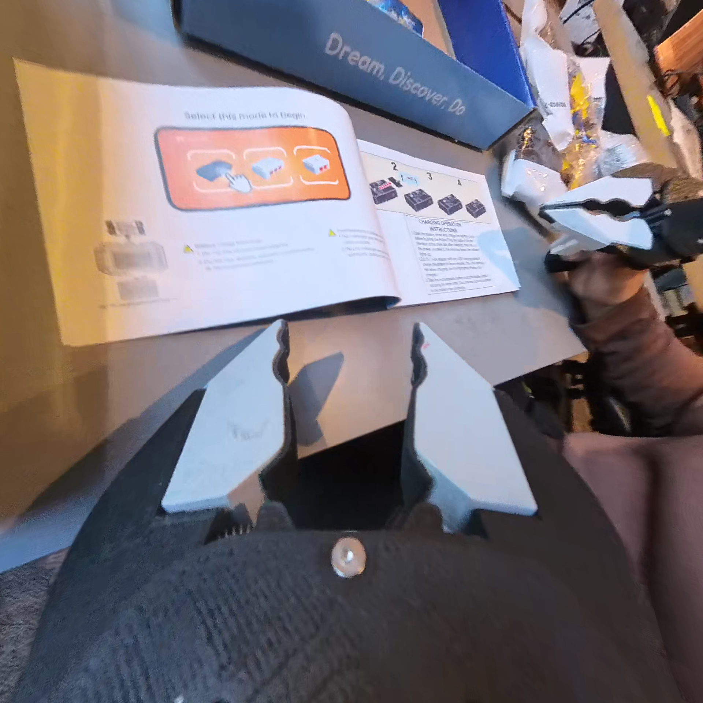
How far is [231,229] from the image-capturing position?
0.469 feet

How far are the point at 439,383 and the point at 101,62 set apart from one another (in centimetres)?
21.8

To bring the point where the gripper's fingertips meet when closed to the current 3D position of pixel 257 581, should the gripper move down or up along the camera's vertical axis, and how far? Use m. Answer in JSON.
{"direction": "down", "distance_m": 0.052}

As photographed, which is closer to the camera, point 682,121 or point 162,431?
point 162,431

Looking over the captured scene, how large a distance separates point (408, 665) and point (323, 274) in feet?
0.461

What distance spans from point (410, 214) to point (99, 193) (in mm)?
200

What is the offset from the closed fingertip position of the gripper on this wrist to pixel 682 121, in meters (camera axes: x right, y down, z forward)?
(0.740, -0.499, 0.507)

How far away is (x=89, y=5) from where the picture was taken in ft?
0.479

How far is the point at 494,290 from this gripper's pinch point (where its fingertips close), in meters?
0.200

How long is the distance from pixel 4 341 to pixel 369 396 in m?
0.163

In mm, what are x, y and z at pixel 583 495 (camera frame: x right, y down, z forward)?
(49, 31, 63)

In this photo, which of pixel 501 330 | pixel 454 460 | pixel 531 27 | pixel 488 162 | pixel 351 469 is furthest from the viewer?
pixel 531 27

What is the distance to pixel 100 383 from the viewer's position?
119mm

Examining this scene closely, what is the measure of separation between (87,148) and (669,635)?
43.9 centimetres

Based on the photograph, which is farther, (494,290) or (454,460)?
(494,290)

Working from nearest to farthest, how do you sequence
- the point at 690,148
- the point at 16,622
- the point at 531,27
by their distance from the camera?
the point at 531,27 → the point at 16,622 → the point at 690,148

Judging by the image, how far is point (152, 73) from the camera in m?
0.156

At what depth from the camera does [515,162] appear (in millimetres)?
331

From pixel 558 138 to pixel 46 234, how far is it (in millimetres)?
468

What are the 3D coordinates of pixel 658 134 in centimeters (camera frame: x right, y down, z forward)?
(65.1, -45.9, 62.5)

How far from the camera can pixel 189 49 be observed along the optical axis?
0.557 ft

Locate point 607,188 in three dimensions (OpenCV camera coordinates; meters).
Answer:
(0.220, -0.140, 0.253)

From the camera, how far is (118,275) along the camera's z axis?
0.414ft

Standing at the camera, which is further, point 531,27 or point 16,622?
point 16,622

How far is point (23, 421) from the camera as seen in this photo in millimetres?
105

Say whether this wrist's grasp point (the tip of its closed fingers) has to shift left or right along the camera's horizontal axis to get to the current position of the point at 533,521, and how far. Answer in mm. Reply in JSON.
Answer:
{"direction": "right", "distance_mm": 36}

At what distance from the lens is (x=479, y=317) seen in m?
0.272
